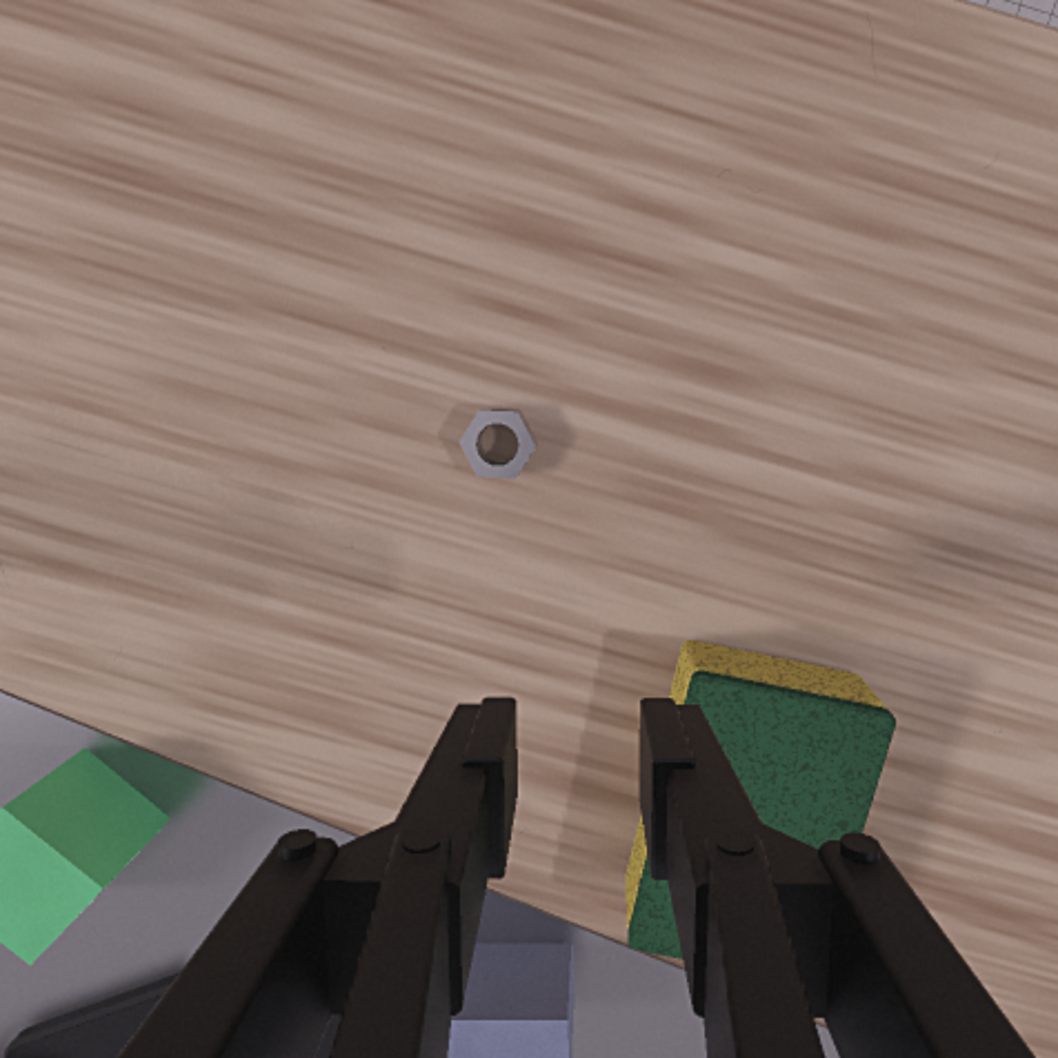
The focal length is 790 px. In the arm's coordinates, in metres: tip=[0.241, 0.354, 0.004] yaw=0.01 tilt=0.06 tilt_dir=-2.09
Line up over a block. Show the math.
Block: at (516, 1007)
Where the gripper would land: (587, 601)
Offset right in the picture ≈ -0.020 m
Offset up in the picture ≈ -0.122 m
Picture right, in the arm's axes = (cos(yaw), sin(yaw)) = (cos(0.01), sin(0.01)) = (1.000, 0.010)
Picture up, in the arm's axes = (-sin(yaw), cos(yaw)) = (-0.010, 1.000)
Move = offset right × picture right + offset up × picture up = -0.020 × (1.000, 0.010) + (-0.122) × (-0.010, 1.000) = (-0.019, -0.122) m
Goal = tip + move = (0.241, 0.354) + (-0.019, -0.122) = (0.222, 0.232) m
Distance to move = √((-0.019)² + (-0.122)²) = 0.123 m
Lined up to begin with (within 0.02 m)? 0.123 ≥ 0.02, so no
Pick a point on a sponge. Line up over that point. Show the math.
Sponge: at (781, 754)
Where the gripper would land: (587, 601)
Offset right in the picture ≈ 0.055 m
Offset up in the picture ≈ -0.035 m
Picture right, in the arm's axes = (cos(yaw), sin(yaw)) = (cos(0.01), sin(0.01)) = (1.000, 0.010)
Picture up, in the arm's axes = (-sin(yaw), cos(yaw)) = (-0.010, 1.000)
Move = offset right × picture right + offset up × picture up = 0.055 × (1.000, 0.010) + (-0.035) × (-0.010, 1.000) = (0.055, -0.034) m
Goal = tip + move = (0.241, 0.354) + (0.055, -0.034) = (0.296, 0.320) m
Distance to move = √(0.055² + (-0.034)²) = 0.065 m
Lined up to begin with (within 0.02 m)? 0.065 ≥ 0.02, so no
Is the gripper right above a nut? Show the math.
Nut: at (478, 454)
Where the gripper would land: (587, 601)
Offset right in the picture ≈ -0.032 m
Offset up in the picture ≈ 0.046 m
Picture right, in the arm's axes = (cos(yaw), sin(yaw)) = (cos(0.01), sin(0.01)) = (1.000, 0.010)
Picture up, in the arm's axes = (-sin(yaw), cos(yaw)) = (-0.010, 1.000)
Move = offset right × picture right + offset up × picture up = -0.032 × (1.000, 0.010) + 0.046 × (-0.010, 1.000) = (-0.032, 0.046) m
Goal = tip + move = (0.241, 0.354) + (-0.032, 0.046) = (0.209, 0.400) m
Distance to move = √((-0.032)² + 0.046²) = 0.056 m
Lined up (within 0.02 m)? 0.056 ≥ 0.02, so no
